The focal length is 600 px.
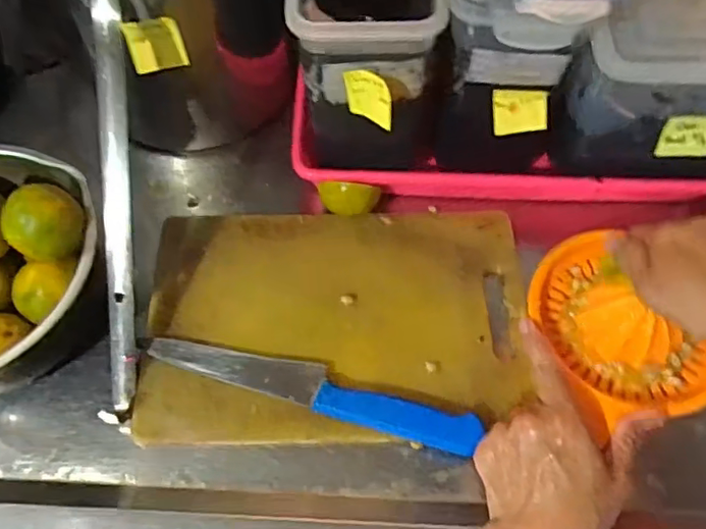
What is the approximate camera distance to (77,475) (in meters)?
0.417

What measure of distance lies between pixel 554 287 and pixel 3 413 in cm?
41.8

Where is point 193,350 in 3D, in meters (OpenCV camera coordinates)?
(-0.119, 0.064, 0.446)

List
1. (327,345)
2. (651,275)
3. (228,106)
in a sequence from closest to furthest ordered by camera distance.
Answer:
(651,275)
(327,345)
(228,106)

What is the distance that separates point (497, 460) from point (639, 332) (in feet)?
0.409

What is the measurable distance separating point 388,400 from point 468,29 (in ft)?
0.852

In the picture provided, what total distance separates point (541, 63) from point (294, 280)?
0.241 meters

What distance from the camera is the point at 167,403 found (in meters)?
0.435

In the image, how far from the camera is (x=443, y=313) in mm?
468

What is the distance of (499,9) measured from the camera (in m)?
0.372

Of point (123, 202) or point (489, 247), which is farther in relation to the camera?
point (489, 247)

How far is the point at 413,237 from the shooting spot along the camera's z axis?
49.6 cm

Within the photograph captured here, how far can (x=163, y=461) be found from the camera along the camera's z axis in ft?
1.392

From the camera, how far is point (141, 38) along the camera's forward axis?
0.442 metres

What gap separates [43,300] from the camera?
0.435m

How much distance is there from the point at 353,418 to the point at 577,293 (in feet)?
0.607

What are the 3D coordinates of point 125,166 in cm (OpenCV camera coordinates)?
(-15.7, -6.8, 41.4)

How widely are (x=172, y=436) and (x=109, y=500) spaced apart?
59mm

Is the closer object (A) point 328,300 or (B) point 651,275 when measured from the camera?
(B) point 651,275

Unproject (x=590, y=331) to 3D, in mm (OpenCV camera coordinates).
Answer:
(163, 46, 416)

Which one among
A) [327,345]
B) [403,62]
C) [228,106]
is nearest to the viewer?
[403,62]

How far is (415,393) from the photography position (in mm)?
438

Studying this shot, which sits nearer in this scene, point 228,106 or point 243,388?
point 243,388
